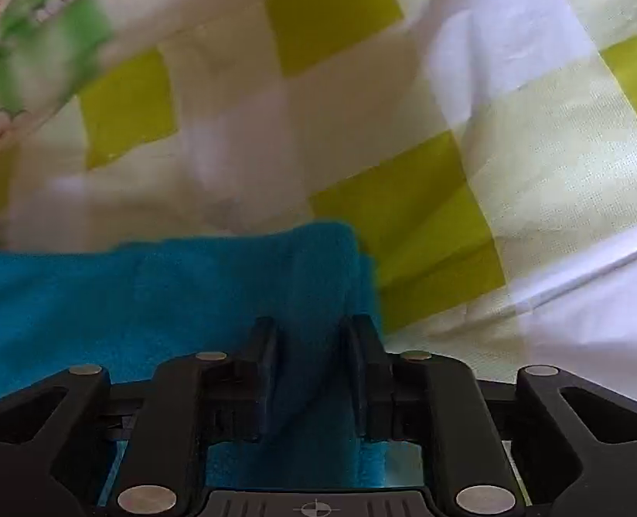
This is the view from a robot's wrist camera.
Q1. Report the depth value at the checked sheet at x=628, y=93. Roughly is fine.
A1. Roughly 6 inches

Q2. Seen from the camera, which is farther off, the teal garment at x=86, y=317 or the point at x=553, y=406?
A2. The teal garment at x=86, y=317

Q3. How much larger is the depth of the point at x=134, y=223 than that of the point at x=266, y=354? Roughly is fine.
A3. Roughly 5 inches

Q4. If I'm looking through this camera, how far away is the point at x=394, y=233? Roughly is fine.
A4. Roughly 7 inches

